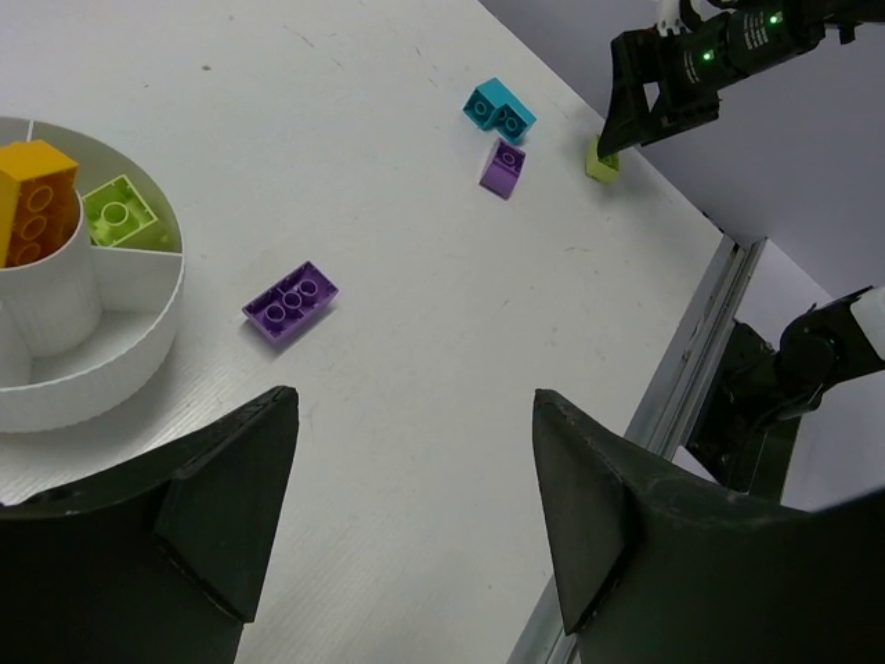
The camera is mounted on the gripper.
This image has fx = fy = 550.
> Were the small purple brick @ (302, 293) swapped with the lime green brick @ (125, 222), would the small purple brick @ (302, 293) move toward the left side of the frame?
yes
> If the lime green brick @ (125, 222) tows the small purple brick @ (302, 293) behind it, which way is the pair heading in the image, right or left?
left
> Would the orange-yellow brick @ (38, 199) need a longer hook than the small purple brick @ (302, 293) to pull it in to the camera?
no
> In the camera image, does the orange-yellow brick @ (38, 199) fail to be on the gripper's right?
yes
